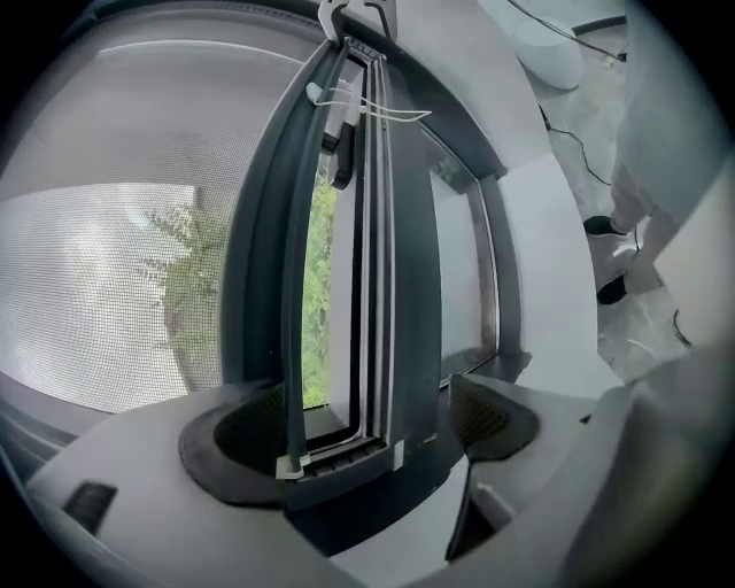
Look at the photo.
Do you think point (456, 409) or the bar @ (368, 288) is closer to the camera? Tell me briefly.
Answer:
Point (456, 409).
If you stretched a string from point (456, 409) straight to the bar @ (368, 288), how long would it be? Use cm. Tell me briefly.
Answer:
Best guess: 10.2cm.
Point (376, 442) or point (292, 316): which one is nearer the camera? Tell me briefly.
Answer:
That would be point (292, 316).
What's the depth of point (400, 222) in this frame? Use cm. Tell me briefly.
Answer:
It's about 14.1cm away.
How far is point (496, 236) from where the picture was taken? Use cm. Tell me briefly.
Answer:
It's about 57.8cm away.
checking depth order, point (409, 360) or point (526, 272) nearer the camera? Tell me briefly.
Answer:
Point (409, 360) is closer.
